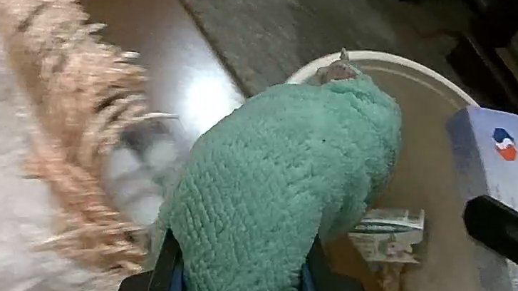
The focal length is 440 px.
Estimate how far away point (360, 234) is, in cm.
44.9
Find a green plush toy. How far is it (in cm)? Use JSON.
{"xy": [291, 167], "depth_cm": 10.6}
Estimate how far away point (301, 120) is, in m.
0.114
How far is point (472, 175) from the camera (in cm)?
17.5
